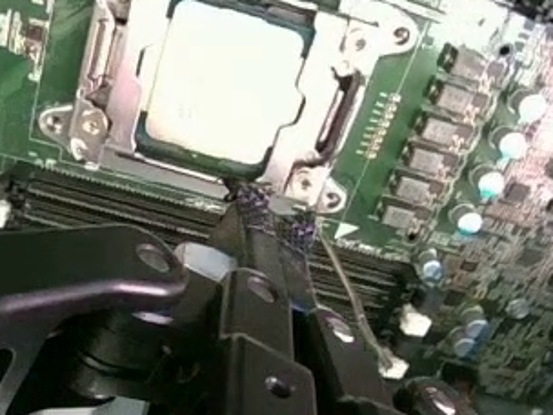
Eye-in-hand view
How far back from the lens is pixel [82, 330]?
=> 0.103 meters
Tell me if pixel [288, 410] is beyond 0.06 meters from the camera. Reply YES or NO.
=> YES
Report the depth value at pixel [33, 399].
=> 0.099 meters
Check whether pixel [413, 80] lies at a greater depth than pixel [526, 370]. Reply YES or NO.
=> NO
